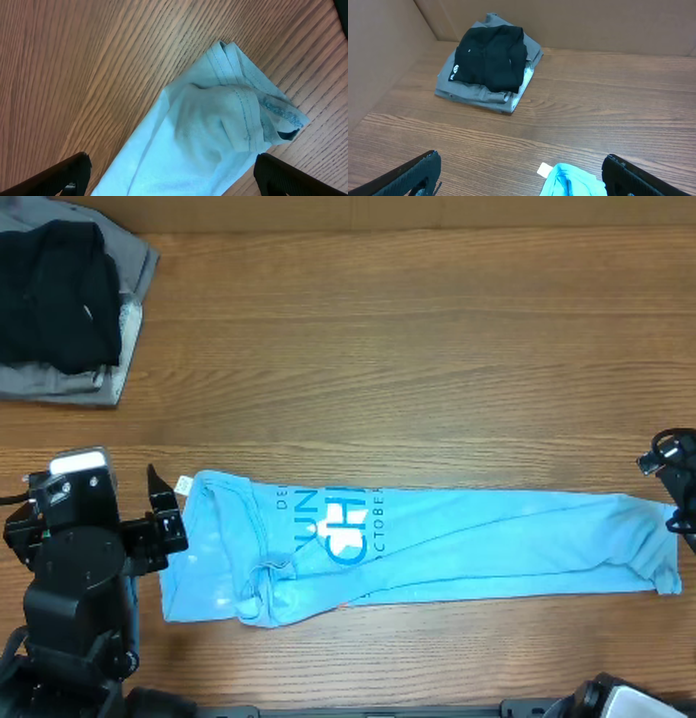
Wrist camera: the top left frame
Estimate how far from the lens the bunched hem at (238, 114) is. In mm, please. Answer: 157
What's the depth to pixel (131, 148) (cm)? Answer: 24.1
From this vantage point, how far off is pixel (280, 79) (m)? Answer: 0.181
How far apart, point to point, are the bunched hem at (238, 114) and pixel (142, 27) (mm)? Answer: 141
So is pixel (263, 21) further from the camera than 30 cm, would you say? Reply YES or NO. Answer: NO.
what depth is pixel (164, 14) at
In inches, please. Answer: 7.6
